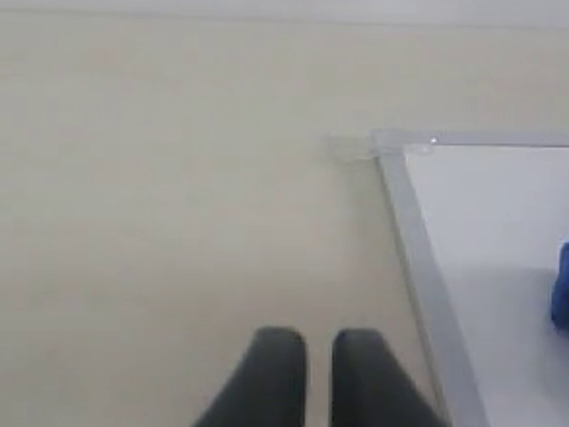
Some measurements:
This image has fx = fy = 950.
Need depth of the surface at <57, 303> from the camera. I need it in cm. 41.8
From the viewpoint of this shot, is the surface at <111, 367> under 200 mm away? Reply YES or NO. NO.
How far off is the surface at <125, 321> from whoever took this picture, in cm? 40.9
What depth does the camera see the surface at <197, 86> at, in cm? 58.3
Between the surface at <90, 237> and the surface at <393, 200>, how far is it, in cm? 14.8
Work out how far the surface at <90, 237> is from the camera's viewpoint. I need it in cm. 45.5
